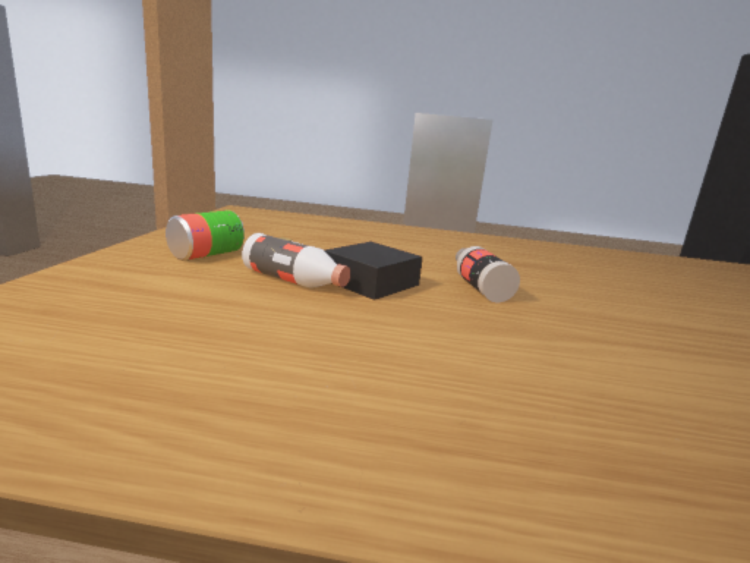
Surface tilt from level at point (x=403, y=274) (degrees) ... 90
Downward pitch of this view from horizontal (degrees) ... 19
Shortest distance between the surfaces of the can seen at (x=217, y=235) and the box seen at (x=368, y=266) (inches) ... 7.1
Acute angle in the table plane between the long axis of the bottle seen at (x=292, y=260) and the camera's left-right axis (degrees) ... 31
